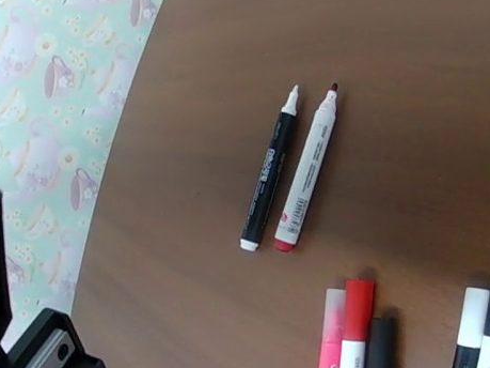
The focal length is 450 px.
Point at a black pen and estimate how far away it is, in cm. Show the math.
Position in the image: (282, 135)
Edge pixels: (247, 250), (297, 85)
Size in the image = √((297 − 247)² + (250 − 85)²) = 172 px
Actual size ≈ 14.0 cm
Depth = focal length × actual size / size in the image = 450 × 14.0 / 172 = 36.6 cm
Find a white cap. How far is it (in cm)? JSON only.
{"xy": [475, 305], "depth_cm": 22.1}
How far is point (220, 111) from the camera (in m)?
0.442
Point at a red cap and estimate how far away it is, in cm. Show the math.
Position in the image: (360, 291)
Edge pixels: (357, 340), (360, 279)
Size in the image = √((360 − 357)² + (340 − 279)²) = 61 px
Actual size ≈ 3.8 cm
Depth = focal length × actual size / size in the image = 450 × 3.8 / 61 = 28.0 cm
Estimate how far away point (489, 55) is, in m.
0.247
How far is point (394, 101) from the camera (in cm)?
29.6
